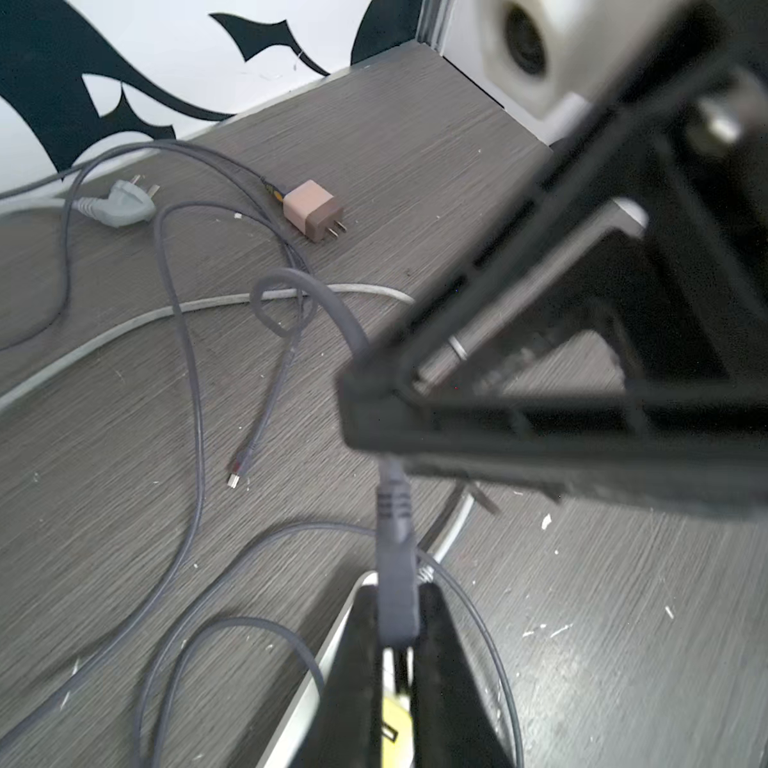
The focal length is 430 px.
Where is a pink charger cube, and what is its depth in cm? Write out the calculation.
Location: (309, 208)
Opposite edges: (298, 230), (332, 195)
Apparent span = √((332 − 298)² + (230 − 195)²) = 49 px
True span ≈ 4.8 cm
Distance = focal length × true span ÷ apparent span = 430 × 4.8 ÷ 49 = 42.1 cm
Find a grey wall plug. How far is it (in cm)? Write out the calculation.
Location: (116, 203)
Opposite edges: (82, 214), (154, 194)
Apparent span = √((154 − 82)² + (214 − 194)²) = 75 px
True span ≈ 6.3 cm
Distance = focal length × true span ÷ apparent span = 430 × 6.3 ÷ 75 = 36.1 cm
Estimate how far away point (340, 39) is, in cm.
56.5
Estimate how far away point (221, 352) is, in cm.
35.8
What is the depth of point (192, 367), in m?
0.344
